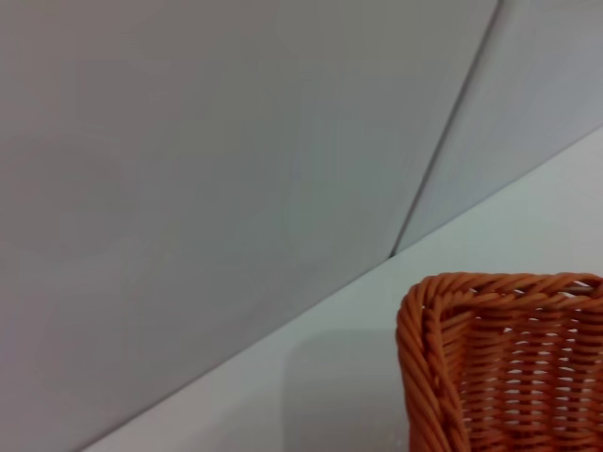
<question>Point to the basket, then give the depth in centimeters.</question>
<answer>(500, 367), 26.2 cm</answer>
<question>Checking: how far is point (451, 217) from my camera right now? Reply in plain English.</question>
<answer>The z-distance from the camera to point (451, 217) is 39.0 cm.</answer>
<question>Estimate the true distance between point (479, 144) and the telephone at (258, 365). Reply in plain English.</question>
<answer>I don't see any telephone in this image.</answer>
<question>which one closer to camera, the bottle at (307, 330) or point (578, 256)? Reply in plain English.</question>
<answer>I can't see the bottle here.</answer>
